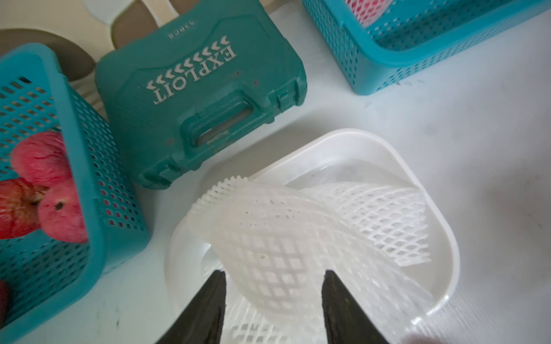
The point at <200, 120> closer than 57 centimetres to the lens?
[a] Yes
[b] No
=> a
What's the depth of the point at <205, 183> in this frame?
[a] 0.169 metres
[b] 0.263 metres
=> b
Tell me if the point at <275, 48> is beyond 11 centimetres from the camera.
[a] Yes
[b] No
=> a
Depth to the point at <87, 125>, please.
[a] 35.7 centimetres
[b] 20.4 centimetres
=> b
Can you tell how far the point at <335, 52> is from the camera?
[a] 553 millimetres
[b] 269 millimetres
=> b
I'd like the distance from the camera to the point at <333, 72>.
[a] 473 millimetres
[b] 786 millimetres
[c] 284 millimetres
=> c
